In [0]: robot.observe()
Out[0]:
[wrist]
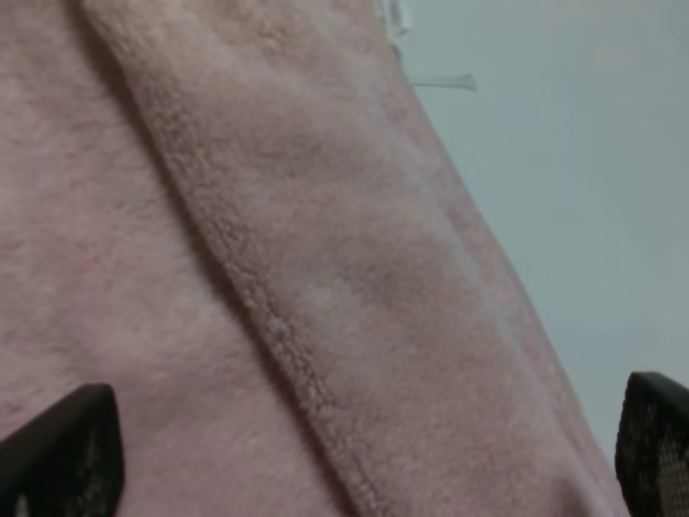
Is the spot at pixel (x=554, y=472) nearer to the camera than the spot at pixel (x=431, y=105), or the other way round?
the spot at pixel (x=554, y=472)
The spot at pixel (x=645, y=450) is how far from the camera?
111 mm
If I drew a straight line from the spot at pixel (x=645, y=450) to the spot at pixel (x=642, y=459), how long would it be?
2 mm
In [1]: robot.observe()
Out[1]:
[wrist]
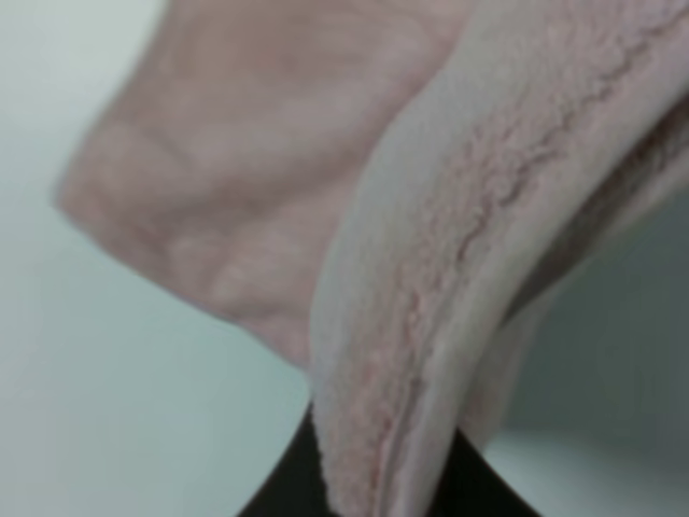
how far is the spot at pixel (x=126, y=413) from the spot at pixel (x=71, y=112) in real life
142 mm
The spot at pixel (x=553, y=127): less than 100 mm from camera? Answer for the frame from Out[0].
no
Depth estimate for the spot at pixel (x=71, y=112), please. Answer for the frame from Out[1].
296 mm
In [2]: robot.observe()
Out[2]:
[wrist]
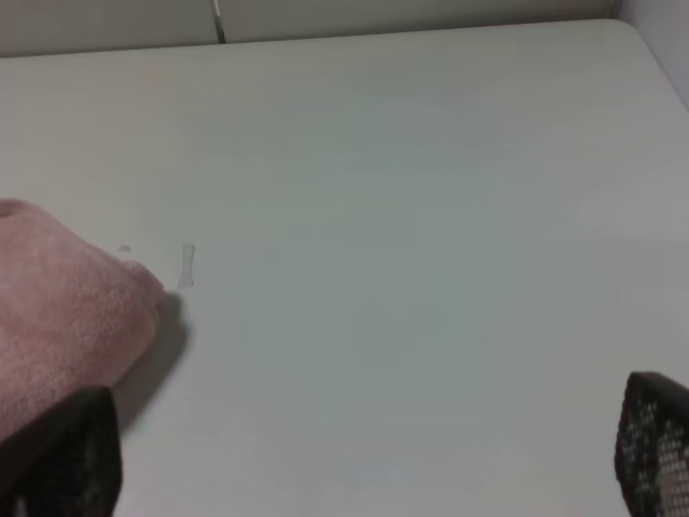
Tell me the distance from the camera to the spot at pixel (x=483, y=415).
382 mm
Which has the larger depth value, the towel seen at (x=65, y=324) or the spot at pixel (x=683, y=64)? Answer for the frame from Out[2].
the spot at pixel (x=683, y=64)
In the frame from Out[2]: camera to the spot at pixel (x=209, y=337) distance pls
427 mm
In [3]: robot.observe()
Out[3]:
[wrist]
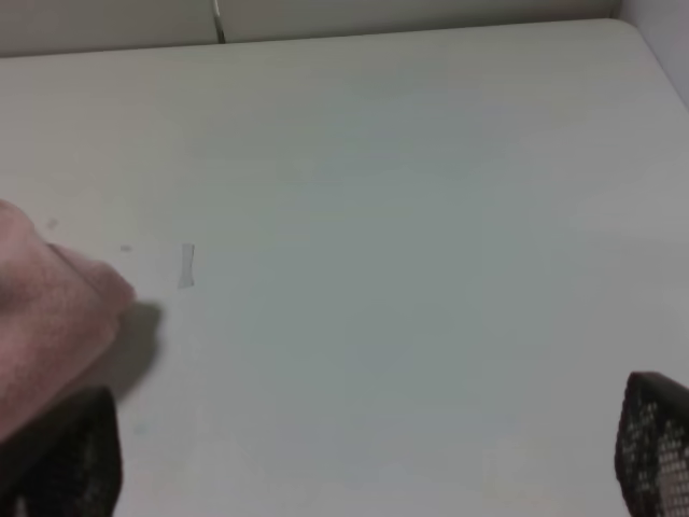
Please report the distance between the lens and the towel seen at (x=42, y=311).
347 mm
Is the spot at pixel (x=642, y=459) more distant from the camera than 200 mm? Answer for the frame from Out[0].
no
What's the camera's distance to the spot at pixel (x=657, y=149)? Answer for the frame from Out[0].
270 mm
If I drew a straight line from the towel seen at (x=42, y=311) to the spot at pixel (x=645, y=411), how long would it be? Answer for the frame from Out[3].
316 mm
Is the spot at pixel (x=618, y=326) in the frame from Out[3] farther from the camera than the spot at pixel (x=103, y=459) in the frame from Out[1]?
yes
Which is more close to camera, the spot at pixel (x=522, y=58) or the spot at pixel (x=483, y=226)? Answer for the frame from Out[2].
the spot at pixel (x=483, y=226)
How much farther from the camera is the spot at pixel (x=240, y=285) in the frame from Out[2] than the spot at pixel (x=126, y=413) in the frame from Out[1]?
143 mm
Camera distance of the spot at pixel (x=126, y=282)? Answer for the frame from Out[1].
301 mm
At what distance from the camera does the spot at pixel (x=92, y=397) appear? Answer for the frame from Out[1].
313 mm
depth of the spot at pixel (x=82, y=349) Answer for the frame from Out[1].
309 mm
